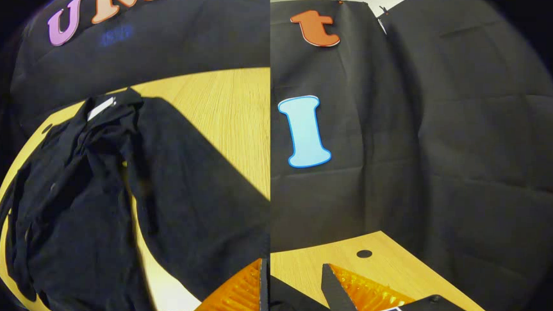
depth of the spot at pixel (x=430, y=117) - 0.76 m.
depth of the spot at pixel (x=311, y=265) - 0.57 m.
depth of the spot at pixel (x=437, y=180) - 0.74 m.
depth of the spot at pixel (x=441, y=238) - 0.69 m.
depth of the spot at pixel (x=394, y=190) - 0.76 m.
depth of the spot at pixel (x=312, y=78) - 0.80 m.
